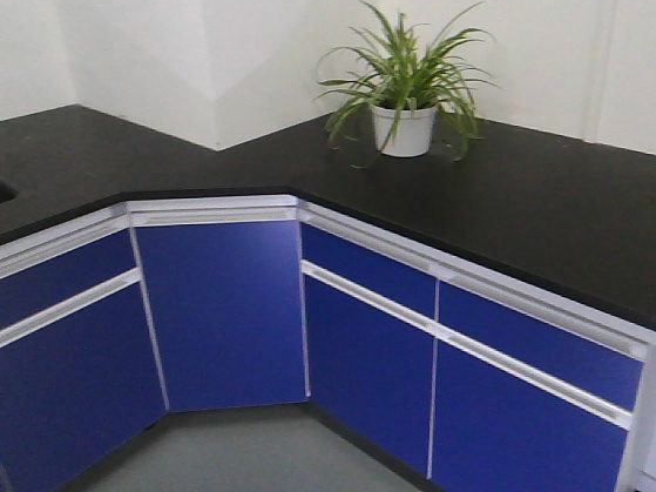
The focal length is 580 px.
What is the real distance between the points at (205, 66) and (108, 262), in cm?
52.8
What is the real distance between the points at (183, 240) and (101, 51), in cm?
65.3
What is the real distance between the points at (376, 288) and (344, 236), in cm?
13.1
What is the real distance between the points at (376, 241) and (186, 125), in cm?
62.9
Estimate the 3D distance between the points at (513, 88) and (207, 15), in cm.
84.6
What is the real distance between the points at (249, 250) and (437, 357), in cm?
51.9
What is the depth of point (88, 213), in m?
1.283
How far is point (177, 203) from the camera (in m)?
1.312
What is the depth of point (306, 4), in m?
1.661
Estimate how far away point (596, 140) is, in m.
1.563
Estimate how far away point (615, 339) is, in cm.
94.0
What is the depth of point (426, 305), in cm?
116.8
